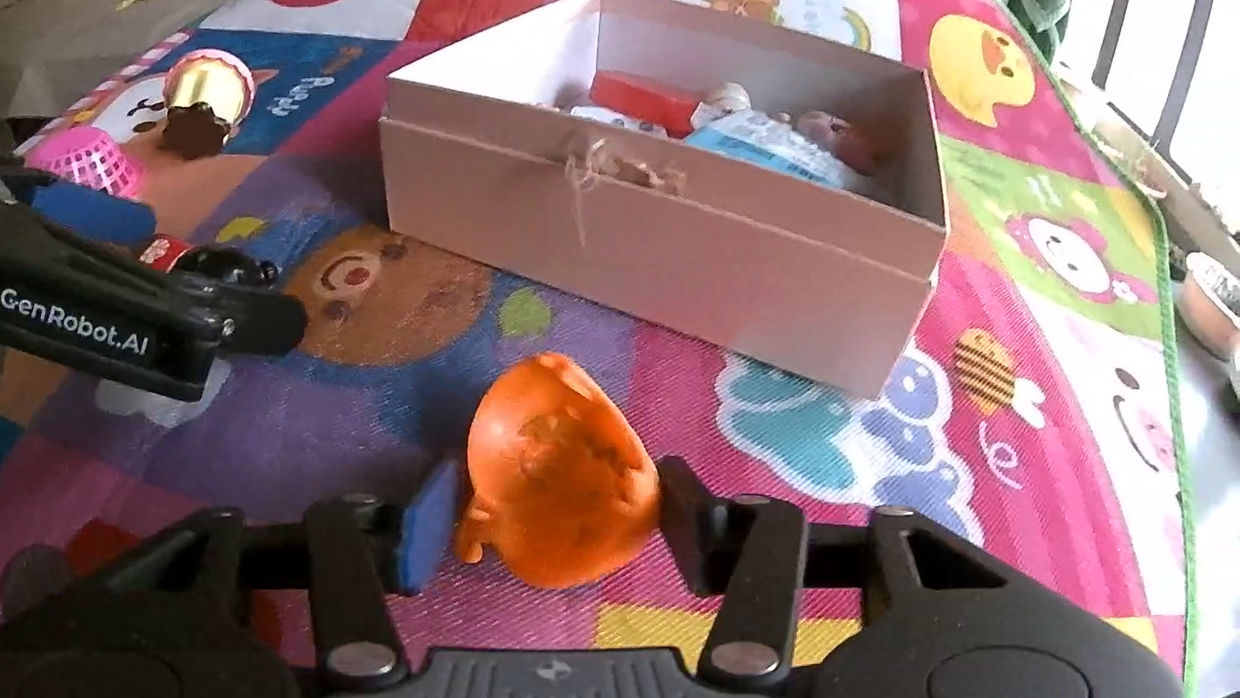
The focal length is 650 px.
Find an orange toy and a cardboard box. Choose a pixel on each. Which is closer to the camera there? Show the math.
Orange toy: pixel (566, 489), depth ≈ 12.3 cm
Cardboard box: pixel (807, 278), depth ≈ 18.4 cm
Comparison: 12.3 < 18.4
Closer: orange toy
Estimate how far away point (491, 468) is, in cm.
12.8
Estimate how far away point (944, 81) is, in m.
0.447
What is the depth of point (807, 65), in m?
0.315
